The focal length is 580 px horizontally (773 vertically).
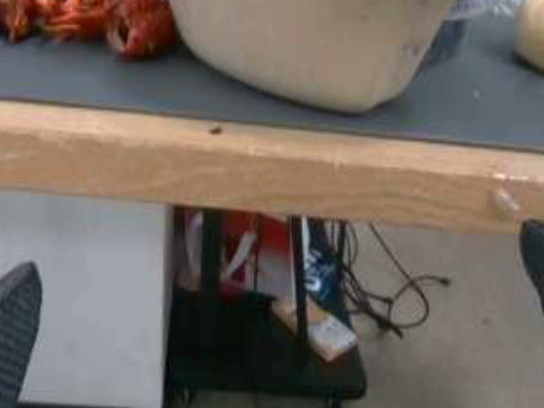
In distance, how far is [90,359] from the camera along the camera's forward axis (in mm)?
1039

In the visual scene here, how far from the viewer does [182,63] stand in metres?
0.31

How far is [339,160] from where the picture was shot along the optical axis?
0.797 feet

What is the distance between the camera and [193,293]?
4.362 feet

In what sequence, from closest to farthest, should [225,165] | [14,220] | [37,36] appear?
[225,165]
[37,36]
[14,220]

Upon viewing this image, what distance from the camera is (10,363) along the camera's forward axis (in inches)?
4.06

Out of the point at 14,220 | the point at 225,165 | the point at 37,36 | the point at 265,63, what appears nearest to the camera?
the point at 225,165

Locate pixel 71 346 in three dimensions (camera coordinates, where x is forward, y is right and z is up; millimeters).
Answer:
(1027, -366, -197)

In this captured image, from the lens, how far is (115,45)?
29.9 cm

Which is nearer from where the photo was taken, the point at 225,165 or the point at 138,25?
the point at 225,165

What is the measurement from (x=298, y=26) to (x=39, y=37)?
0.15 m

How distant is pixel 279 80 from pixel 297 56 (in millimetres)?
14

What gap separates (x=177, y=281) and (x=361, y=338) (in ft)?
1.53

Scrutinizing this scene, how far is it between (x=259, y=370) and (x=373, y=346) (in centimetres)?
35.6

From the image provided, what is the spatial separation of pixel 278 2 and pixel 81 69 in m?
0.10

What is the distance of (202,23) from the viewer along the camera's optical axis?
0.909 ft

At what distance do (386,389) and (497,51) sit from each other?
98.4 centimetres

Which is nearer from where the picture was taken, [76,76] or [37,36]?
[76,76]

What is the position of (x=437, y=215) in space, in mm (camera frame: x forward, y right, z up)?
(253, 70, -4)

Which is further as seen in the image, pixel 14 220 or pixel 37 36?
pixel 14 220

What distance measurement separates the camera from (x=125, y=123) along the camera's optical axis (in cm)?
24.4

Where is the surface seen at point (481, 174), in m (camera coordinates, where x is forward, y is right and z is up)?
(0.248, 0.087, 0.009)

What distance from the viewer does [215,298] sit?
115.4 centimetres
